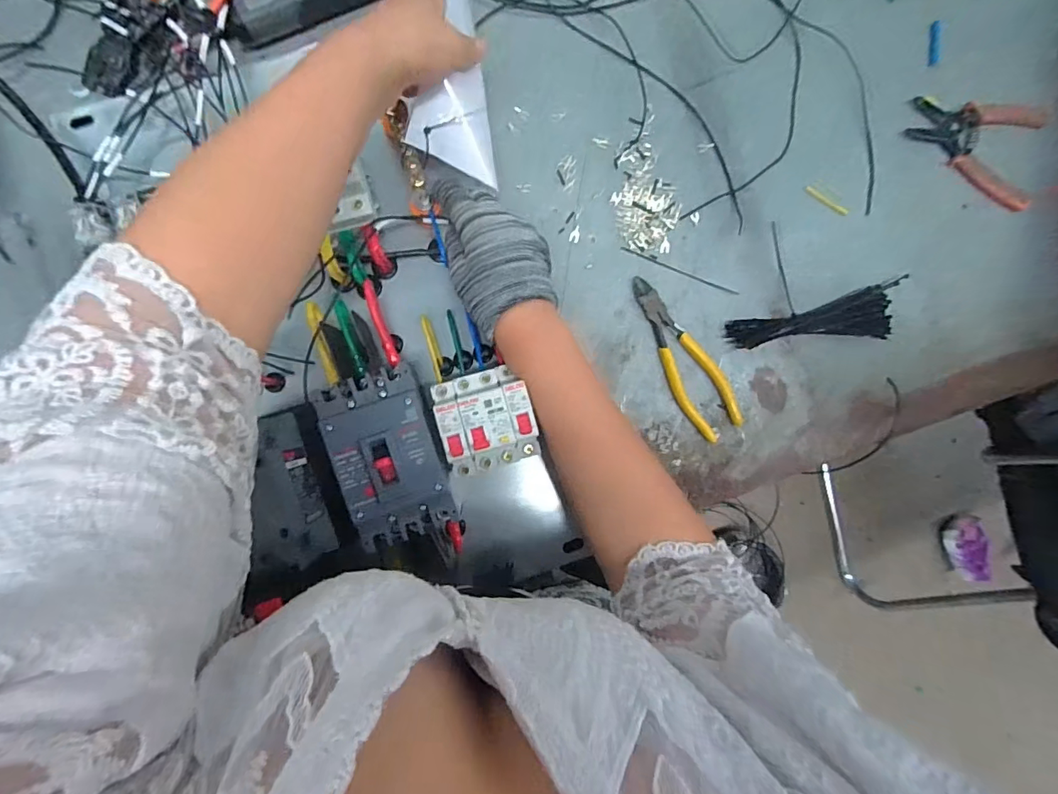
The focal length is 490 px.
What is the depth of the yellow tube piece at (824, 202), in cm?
48.3
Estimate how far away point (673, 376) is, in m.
0.454
